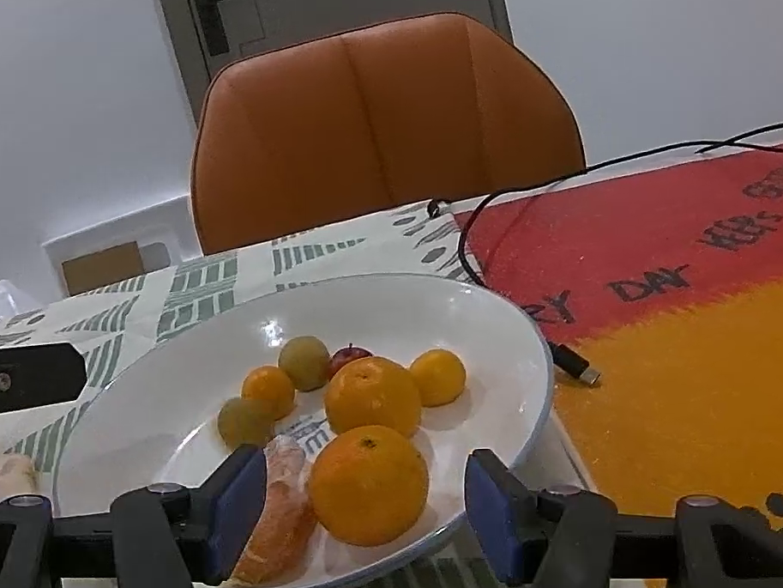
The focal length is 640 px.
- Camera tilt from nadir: 65°
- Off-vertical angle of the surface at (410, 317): 50°
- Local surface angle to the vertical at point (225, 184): 26°
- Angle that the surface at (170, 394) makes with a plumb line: 50°
